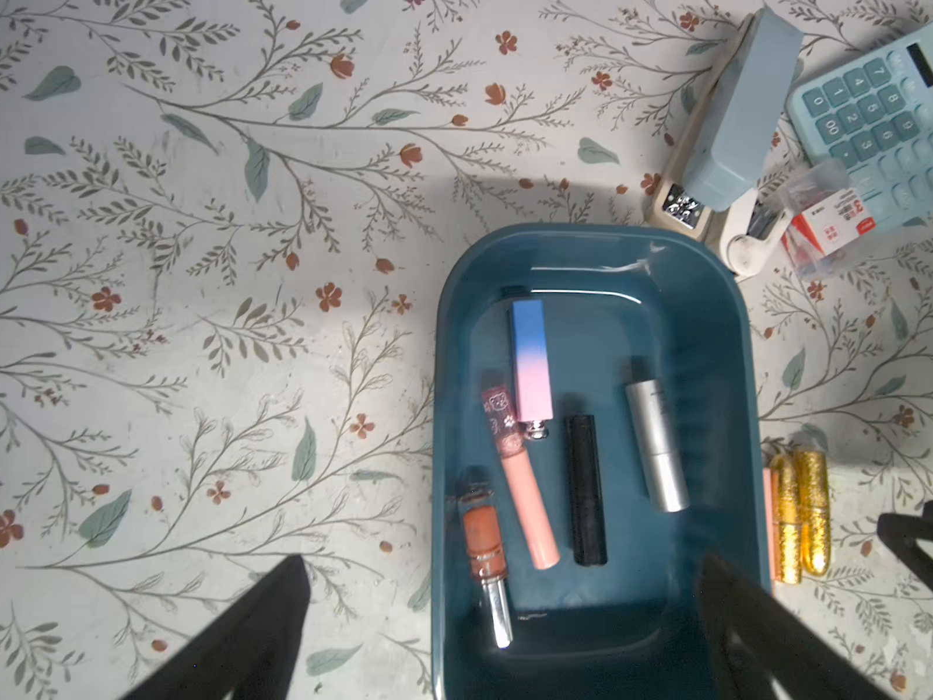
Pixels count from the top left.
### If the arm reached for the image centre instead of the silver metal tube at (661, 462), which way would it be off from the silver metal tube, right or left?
left

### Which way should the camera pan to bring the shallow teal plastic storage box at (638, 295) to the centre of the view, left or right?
right

